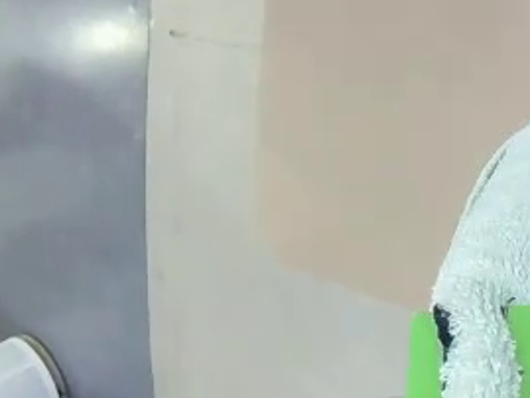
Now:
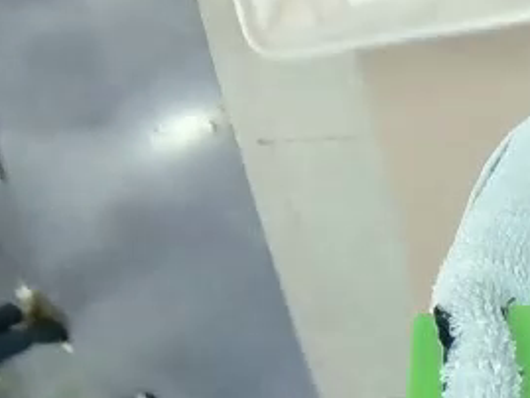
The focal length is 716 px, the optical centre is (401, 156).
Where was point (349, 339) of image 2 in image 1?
[196, 260]
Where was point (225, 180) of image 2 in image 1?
[127, 66]
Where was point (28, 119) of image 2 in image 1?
out of view
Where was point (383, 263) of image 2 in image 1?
[251, 189]
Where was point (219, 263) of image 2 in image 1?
[95, 147]
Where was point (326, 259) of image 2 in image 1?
[198, 170]
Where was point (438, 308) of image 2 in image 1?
on the gripper
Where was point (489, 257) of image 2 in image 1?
moved
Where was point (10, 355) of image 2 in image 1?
out of view
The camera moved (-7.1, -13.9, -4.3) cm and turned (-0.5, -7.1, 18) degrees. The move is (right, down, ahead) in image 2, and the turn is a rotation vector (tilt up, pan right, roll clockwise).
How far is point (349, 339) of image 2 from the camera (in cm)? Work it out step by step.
In image 1: (196, 260)
Lens distortion: too large to triangulate
Estimated depth ≈ 213.2 cm
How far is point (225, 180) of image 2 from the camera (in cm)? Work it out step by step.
In image 1: (127, 66)
Lens distortion: too large to triangulate
Estimated depth ≈ 213.6 cm
